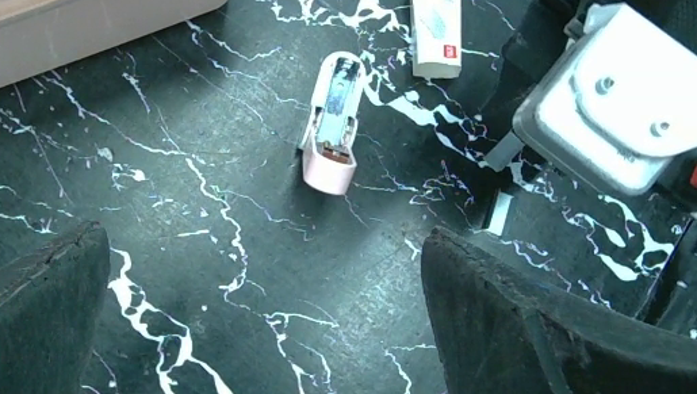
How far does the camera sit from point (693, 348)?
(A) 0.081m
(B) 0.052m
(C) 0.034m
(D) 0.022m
A
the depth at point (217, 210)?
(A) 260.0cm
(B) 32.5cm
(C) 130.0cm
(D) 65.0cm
B
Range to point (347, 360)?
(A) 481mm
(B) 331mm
B
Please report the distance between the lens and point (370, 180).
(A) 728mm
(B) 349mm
B
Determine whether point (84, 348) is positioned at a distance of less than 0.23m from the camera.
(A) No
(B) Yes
B
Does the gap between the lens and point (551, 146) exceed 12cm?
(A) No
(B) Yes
B
